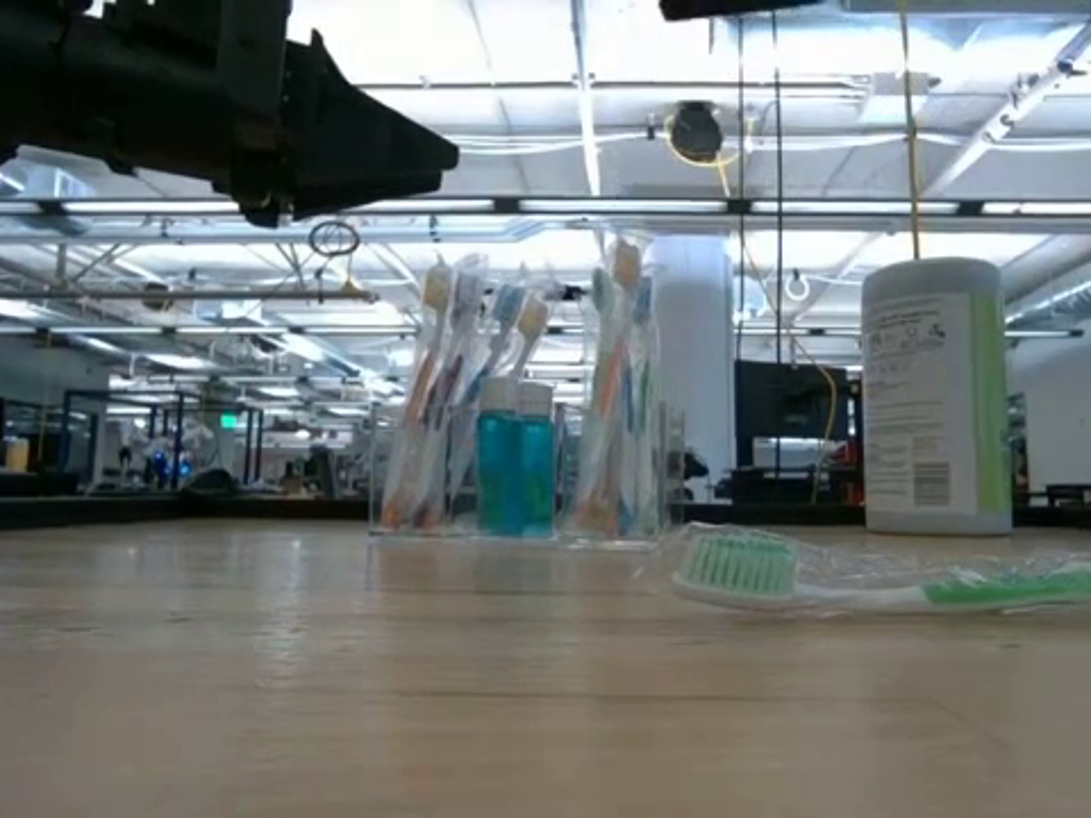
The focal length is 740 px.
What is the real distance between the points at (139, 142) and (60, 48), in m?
0.040
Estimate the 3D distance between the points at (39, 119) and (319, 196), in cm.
11.2
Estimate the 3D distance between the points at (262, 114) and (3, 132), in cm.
13.2
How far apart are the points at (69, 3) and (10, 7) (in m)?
0.048
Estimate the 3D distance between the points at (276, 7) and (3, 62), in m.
0.117
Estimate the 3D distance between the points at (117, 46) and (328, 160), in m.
0.088
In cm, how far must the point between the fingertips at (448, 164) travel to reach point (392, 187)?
3.4
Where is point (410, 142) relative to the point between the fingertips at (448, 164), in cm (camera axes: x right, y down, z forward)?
-0.9, 0.1, -3.6
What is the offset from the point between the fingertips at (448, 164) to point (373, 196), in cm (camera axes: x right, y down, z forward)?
-4.0, 1.4, 0.8
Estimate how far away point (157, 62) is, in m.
0.300
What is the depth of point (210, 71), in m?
0.250
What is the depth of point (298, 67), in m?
0.296
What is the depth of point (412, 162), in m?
0.338
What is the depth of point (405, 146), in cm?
33.5
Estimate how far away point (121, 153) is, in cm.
30.9
